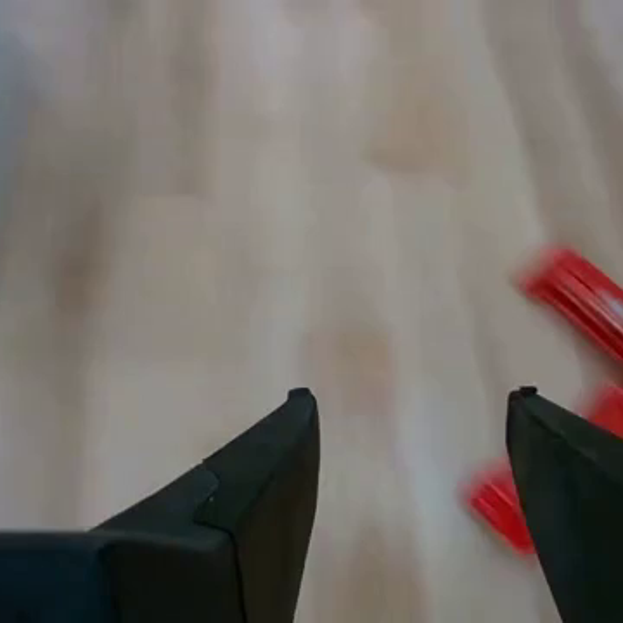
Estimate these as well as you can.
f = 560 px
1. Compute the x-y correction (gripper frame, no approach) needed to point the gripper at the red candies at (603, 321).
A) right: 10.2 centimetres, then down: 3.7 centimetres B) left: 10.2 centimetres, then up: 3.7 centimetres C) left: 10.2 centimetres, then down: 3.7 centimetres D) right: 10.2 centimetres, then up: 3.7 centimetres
A
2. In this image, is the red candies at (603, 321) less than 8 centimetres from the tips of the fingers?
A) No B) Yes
A
